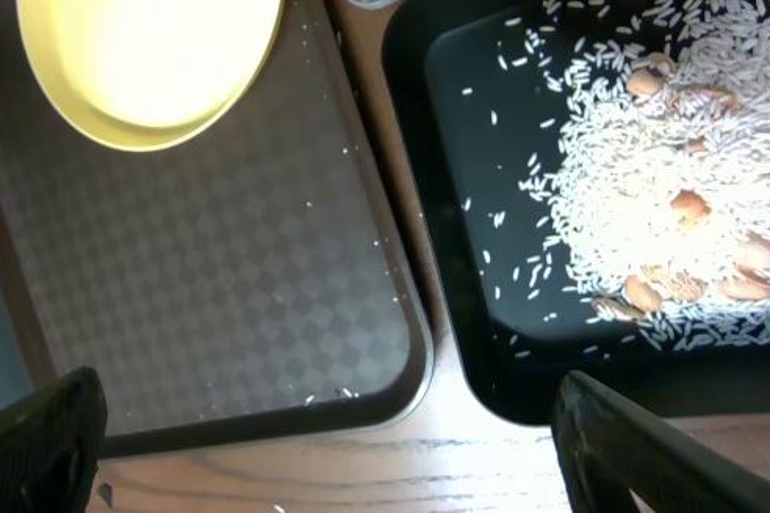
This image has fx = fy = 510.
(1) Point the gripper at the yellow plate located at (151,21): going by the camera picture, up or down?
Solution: up
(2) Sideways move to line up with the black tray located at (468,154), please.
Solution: right: 6.9 cm
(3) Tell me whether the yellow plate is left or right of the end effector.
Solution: left
